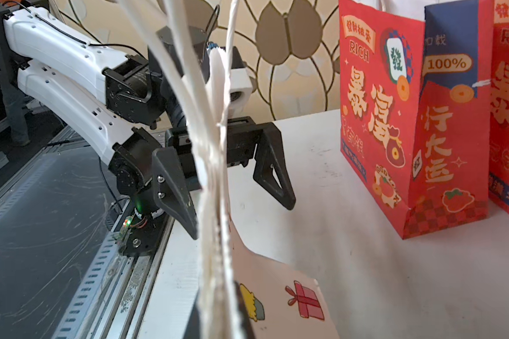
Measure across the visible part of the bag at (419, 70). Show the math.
True size: about 20.6 cm
Edges: (340, 73), (489, 68)
Apparent size = sqrt((489 - 340)^2 + (73 - 68)^2) = 149 px
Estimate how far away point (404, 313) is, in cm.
31.6
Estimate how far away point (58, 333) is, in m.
0.416
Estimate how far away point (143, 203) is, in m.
0.535
